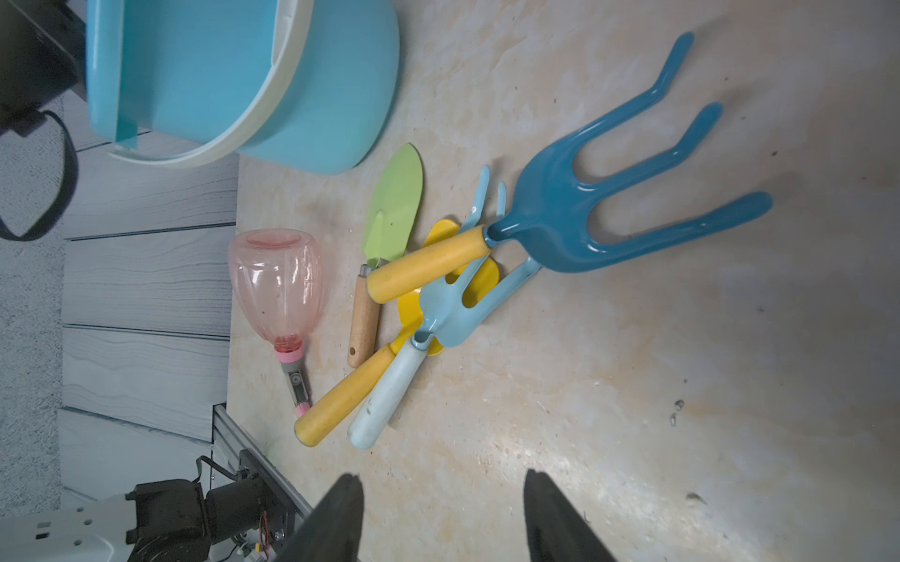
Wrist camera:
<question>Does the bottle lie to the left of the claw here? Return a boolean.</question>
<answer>true</answer>
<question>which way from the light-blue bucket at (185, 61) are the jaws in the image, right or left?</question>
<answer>right</answer>
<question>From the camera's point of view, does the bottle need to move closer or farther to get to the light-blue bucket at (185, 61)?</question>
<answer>closer</answer>
